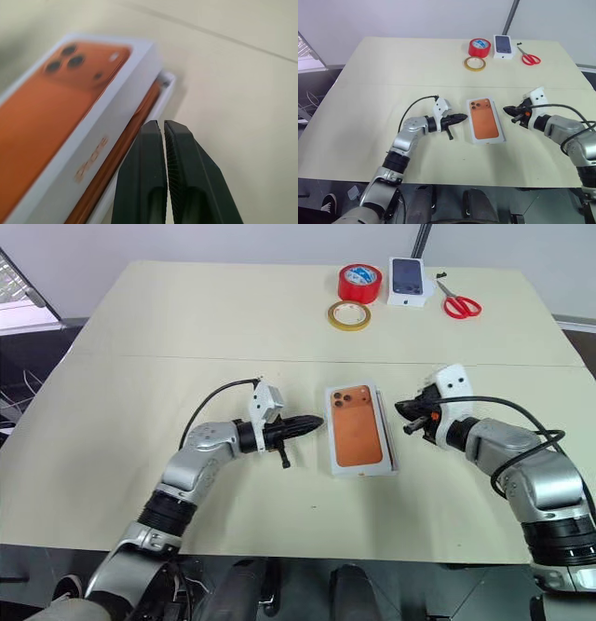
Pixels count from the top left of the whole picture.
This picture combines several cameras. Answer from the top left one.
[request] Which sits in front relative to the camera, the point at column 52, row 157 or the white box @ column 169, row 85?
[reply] point at column 52, row 157
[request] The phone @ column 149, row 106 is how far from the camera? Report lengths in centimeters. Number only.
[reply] 14.6
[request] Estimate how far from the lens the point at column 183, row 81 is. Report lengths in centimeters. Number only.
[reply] 17.9
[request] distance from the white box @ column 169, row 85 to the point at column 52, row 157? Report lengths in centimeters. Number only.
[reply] 10.7
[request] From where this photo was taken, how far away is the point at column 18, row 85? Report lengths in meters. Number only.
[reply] 0.143
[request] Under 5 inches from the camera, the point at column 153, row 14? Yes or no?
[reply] no
